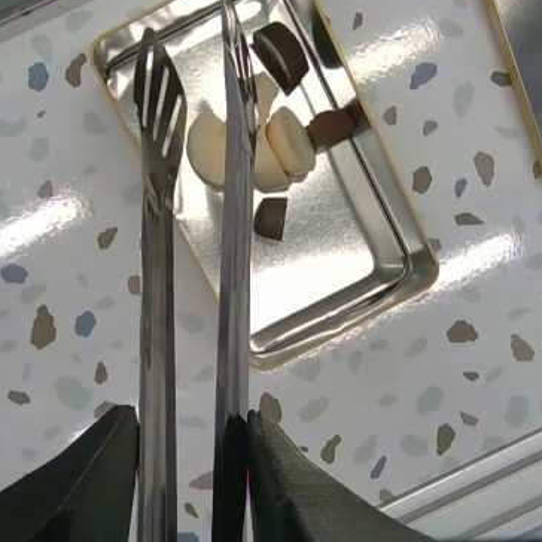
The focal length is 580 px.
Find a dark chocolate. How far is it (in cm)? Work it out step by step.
Pixel: (270, 212)
Opposite edges: (267, 238), (273, 196)
Size in the image = √((273 − 267)² + (238 − 196)²) = 42 px
Actual size ≈ 2.4 cm
Depth = focal length × actual size ÷ size in the image = 580 × 2.4 ÷ 42 = 33.1 cm
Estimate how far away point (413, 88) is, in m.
0.341
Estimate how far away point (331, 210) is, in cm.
34.6
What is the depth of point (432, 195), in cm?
35.1
